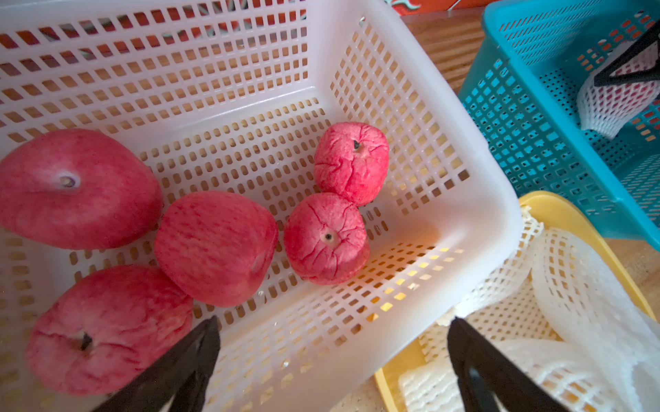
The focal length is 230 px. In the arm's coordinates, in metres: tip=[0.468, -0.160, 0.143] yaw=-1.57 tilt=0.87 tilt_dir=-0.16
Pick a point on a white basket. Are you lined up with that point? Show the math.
White basket: at (446, 178)
Where the gripper would land if lowered straight down: (315, 317)
Gap right in the image: about 0.102 m
Gap up in the image: about 0.096 m
Image right, in the arm's axes = (cos(yaw), sin(yaw)) = (cos(-1.57), sin(-1.57)) = (0.001, -1.000)
Image up, in the arm's axes = (-sin(yaw), cos(yaw)) = (1.000, 0.001)
Move = gap right * image right + gap up * image up = 0.102 * (0.001, -1.000) + 0.096 * (1.000, 0.001) = (0.096, -0.102) m
New position = tip + move = (0.468, -0.160) + (0.096, -0.102) = (0.564, -0.262) m
Distance to move = sqrt(0.096^2 + (-0.102)^2) = 0.140 m
Lined up (within 0.02 m)? 0.140 >= 0.02, so no
